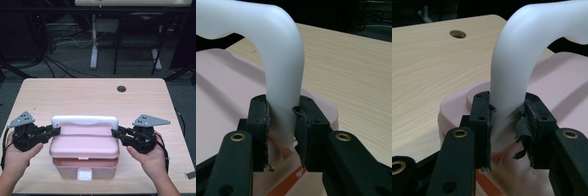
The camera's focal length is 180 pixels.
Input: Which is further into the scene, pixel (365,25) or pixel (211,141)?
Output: Pixel (365,25).
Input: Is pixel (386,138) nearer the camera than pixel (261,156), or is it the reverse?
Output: Pixel (261,156).
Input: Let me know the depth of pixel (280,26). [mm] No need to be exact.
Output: Approximately 76 millimetres.
